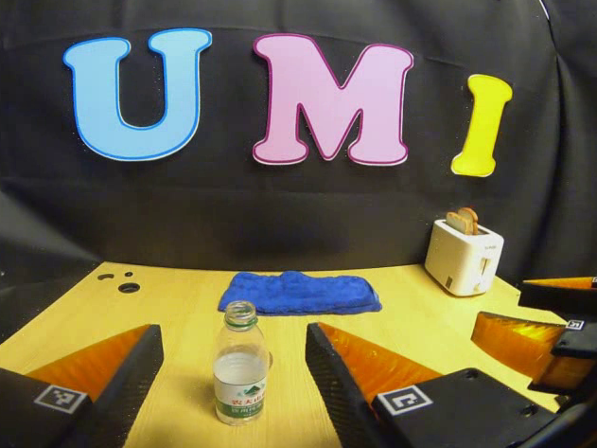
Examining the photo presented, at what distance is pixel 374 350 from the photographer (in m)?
0.131

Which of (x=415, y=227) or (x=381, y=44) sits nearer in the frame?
(x=381, y=44)

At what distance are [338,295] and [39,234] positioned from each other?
2.532 feet

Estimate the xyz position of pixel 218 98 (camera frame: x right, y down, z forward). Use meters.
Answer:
(-0.155, -0.289, 0.546)

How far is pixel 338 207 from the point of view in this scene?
704mm

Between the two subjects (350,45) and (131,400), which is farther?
(350,45)

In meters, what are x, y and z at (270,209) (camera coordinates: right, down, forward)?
(-0.063, -0.036, 0.675)

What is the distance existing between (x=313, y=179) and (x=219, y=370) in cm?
49.5

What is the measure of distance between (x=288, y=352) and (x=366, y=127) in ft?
1.751

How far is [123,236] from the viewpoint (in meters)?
0.646

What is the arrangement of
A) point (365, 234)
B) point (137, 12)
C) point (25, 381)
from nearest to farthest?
point (25, 381), point (137, 12), point (365, 234)

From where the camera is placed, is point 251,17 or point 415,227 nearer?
point 251,17

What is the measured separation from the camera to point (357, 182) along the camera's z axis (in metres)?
0.685

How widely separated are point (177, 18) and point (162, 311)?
71.2cm

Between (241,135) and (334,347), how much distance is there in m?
0.545

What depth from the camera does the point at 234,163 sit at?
0.612 m

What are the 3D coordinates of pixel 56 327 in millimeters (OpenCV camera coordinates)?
(-451, 256, 423)

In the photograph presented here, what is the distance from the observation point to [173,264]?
0.707 m

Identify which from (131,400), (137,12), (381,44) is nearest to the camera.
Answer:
(131,400)

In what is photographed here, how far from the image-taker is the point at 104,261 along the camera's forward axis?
26.82 inches

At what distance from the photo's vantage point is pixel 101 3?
15.37 inches

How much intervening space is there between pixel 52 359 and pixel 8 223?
48.1 cm

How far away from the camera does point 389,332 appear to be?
552 millimetres
